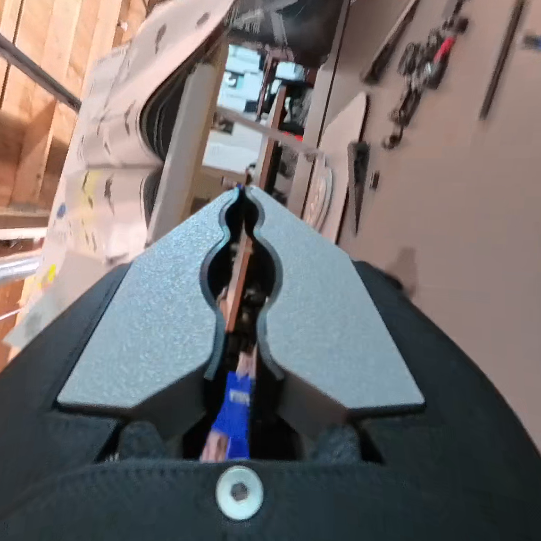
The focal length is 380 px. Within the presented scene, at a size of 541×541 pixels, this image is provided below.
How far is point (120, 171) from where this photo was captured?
1.331 feet

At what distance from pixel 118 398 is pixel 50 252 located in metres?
0.560

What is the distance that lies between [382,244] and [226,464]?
23.4 cm

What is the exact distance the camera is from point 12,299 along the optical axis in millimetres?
4434

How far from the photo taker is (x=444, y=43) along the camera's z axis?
0.224 m

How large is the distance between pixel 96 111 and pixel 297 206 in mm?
341

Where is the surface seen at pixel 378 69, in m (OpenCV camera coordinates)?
(0.097, -0.186, 0.338)

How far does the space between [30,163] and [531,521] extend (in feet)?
17.394

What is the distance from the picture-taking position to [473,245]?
0.176 meters

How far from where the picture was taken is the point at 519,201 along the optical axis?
154mm

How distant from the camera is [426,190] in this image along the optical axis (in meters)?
0.224

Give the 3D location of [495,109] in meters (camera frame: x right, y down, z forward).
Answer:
(0.103, -0.076, 0.177)

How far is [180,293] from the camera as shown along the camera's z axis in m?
0.086

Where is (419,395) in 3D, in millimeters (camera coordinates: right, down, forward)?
(25, 21, 70)

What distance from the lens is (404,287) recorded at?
0.230m

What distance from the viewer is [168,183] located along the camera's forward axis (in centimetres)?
36.4
